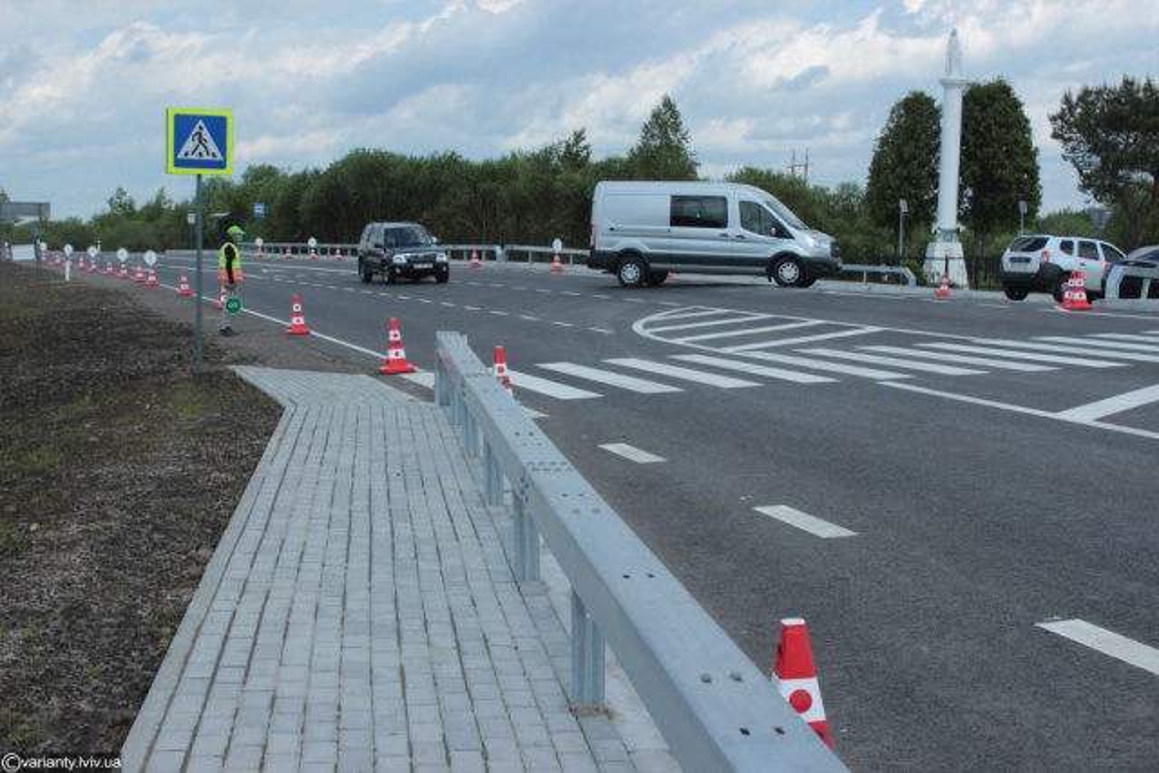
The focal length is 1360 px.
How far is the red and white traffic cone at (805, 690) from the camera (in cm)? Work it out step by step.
Edge pixels: (798, 617), (826, 745)
True span ≈ 37.8 cm
Span in the image = sqrt((826 - 798)^2 + (745 - 617)^2) = 131 px
Depth = focal length * true span / span in the image = 1360 * 37.8 / 131 = 392.4 cm
